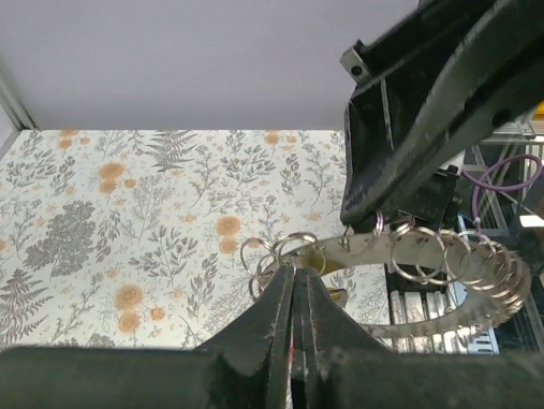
Is the surface at column 137, row 216 out past 400 millimetres from the camera? Return a boolean.
true
Check which of the surface at column 496, row 12 and the surface at column 153, row 245 is farther from the camera.
surface at column 153, row 245
Please report the distance between the lens and the surface at column 370, row 298. Answer in mm. Just the number.
569
i need the depth for the surface at column 184, row 75
Answer in mm. Just the number.
823
between the surface at column 81, row 291 and the surface at column 455, row 12 which is further from camera
surface at column 81, row 291
What's the as-the-crow-flies distance from the surface at column 137, row 216 to the surface at column 496, row 12, in mm? Just the number.
633
